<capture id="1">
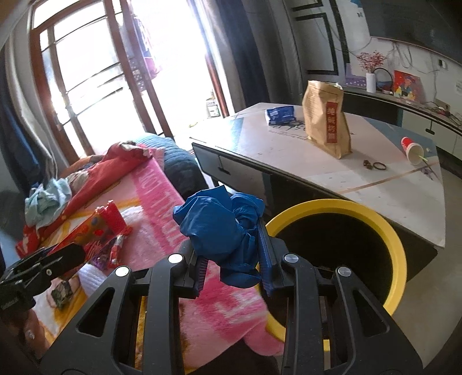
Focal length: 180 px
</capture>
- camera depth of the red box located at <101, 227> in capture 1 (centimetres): 25
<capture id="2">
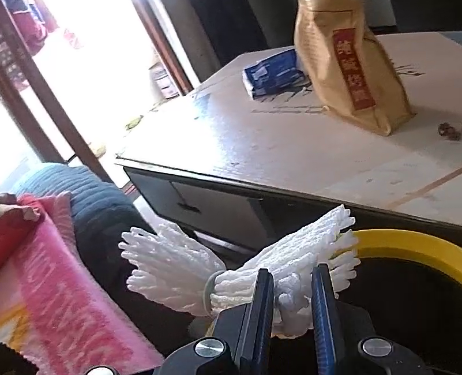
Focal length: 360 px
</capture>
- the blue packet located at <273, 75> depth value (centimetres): 90
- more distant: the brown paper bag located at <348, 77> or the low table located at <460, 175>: brown paper bag
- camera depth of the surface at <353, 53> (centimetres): 49
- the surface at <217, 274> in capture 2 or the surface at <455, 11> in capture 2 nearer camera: surface at <217, 274> in capture 2
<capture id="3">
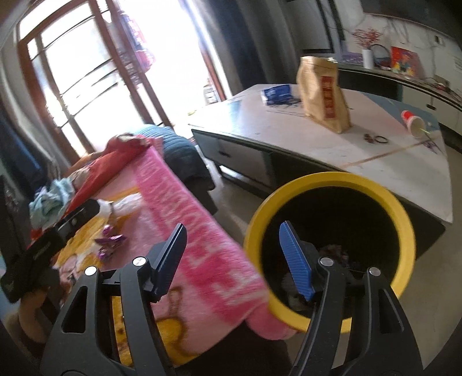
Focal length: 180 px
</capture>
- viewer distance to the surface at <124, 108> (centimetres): 134
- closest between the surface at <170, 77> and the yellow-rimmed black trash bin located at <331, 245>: yellow-rimmed black trash bin located at <331, 245>
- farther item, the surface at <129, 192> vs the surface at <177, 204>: surface at <129, 192>
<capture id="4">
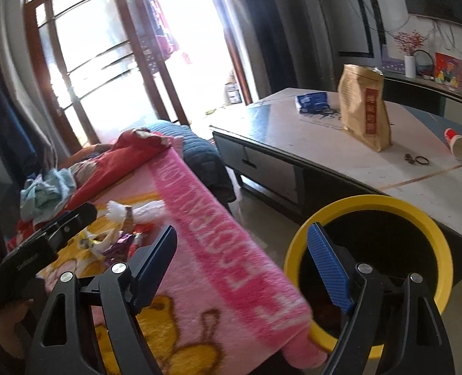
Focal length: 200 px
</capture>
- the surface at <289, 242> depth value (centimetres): 86
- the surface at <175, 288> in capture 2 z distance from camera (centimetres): 18
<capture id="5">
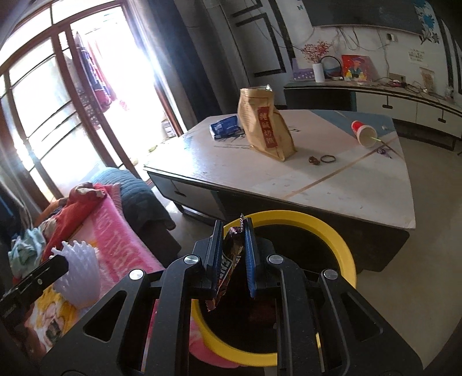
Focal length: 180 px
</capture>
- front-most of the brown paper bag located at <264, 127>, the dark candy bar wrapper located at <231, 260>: dark candy bar wrapper
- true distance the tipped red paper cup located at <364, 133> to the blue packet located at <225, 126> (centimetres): 67
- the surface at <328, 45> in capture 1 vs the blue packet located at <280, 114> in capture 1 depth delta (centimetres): 47
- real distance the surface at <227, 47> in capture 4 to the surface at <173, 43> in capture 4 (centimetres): 67
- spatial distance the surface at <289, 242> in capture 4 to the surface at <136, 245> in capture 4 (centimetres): 73
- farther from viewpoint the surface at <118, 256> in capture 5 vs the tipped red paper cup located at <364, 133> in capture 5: tipped red paper cup located at <364, 133> in capture 5
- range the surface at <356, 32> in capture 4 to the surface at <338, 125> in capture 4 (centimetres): 168
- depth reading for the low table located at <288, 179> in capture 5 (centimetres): 50
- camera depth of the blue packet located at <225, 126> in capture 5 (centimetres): 91
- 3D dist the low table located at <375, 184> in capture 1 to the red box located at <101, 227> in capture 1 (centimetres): 67
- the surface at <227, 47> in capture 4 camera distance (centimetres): 158
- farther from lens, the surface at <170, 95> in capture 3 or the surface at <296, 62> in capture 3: surface at <170, 95> in capture 3
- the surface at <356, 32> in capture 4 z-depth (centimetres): 126
